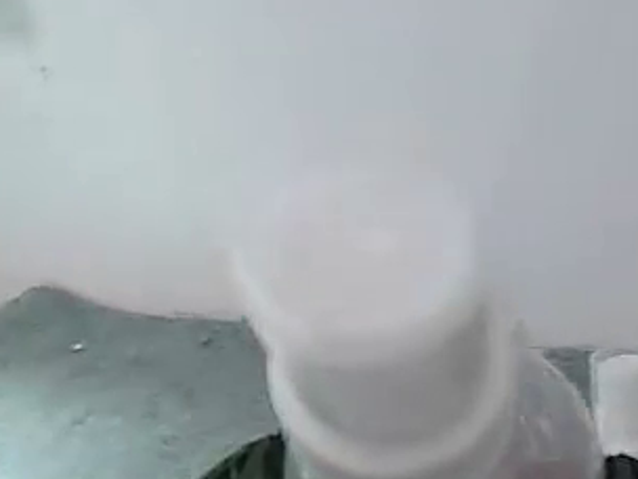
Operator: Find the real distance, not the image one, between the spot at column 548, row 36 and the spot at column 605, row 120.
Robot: 61 mm.
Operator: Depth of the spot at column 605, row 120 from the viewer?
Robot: 565 mm.
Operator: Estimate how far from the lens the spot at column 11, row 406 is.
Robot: 716 mm.
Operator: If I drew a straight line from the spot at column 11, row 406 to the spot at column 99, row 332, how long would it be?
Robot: 100 mm.
